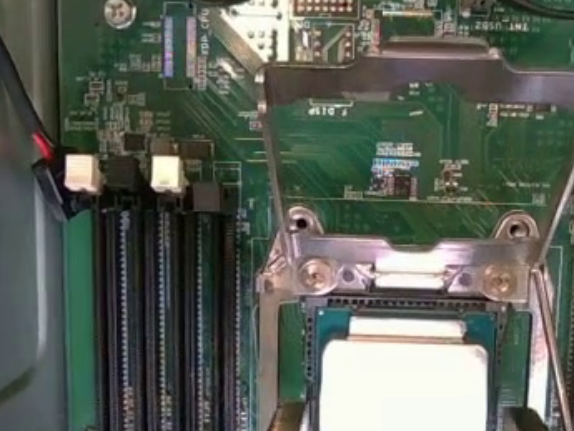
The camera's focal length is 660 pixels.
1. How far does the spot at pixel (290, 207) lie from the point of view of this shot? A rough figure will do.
7 inches, roughly.
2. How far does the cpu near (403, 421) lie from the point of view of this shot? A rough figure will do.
6 inches, roughly.
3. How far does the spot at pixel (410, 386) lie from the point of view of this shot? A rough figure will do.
6 inches, roughly.
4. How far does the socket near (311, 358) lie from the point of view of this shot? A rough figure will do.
7 inches, roughly.
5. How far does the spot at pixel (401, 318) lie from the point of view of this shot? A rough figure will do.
6 inches, roughly.
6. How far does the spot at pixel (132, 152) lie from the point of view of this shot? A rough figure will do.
7 inches, roughly.
